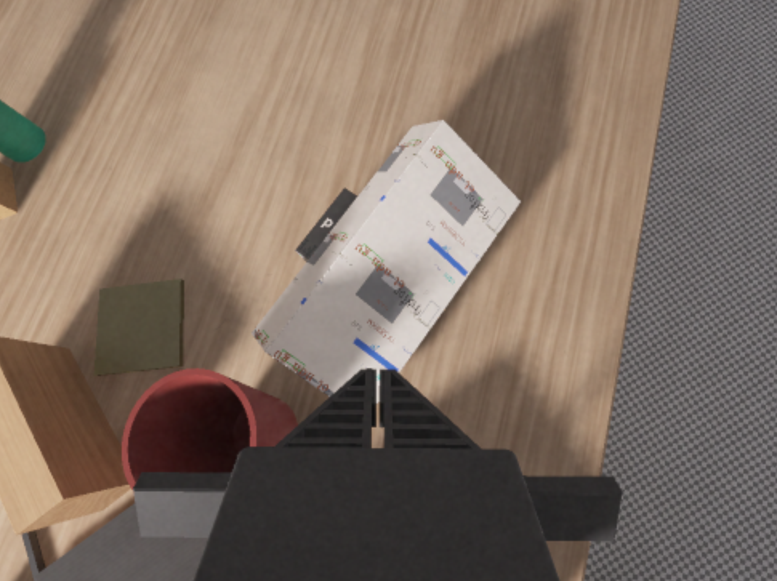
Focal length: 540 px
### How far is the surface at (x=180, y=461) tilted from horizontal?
85°

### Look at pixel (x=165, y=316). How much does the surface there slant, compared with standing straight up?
90°

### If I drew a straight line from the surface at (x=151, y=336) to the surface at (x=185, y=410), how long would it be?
0.10 m

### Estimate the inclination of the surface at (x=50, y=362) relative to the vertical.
0°

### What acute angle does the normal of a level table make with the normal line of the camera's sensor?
13°

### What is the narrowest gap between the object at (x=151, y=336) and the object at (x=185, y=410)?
0.05 m

